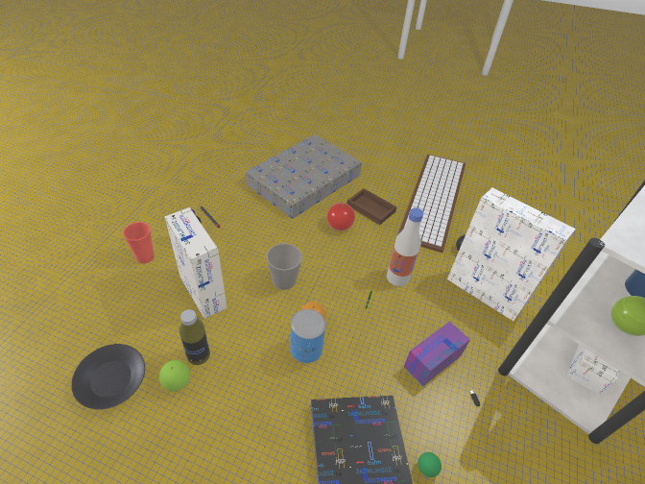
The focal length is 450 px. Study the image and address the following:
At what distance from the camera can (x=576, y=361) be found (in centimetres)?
101.1

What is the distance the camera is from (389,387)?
98.5 cm

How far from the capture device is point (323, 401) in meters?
0.92

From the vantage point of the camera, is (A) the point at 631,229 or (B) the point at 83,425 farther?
(B) the point at 83,425

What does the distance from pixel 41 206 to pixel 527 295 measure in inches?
53.06

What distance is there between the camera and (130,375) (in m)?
0.95

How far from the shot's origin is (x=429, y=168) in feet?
4.98

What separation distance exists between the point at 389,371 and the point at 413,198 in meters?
0.59

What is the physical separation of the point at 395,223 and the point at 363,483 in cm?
73.2

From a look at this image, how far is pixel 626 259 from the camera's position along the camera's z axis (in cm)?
71.7

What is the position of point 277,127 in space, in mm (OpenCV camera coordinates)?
(-168, -427, 1668)

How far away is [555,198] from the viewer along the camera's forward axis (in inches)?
57.91

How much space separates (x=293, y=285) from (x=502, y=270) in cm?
49.8

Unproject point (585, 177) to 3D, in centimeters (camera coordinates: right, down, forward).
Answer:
(86.6, -21.6, 155.8)

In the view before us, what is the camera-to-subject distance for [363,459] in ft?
2.79

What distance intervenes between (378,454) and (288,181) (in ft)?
2.61

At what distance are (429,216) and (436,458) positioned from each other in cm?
69.7

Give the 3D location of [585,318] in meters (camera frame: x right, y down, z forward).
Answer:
(0.494, 0.143, 0.885)

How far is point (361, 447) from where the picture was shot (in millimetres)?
865
